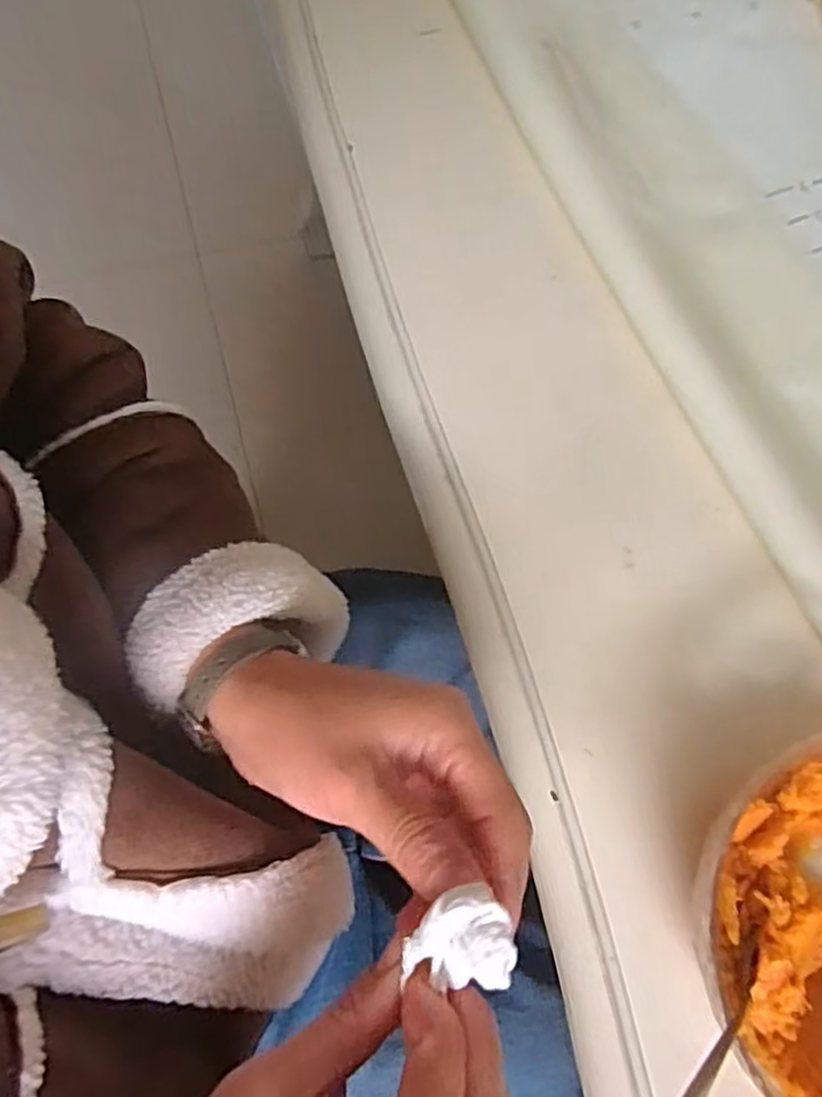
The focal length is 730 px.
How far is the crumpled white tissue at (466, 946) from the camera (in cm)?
21.9
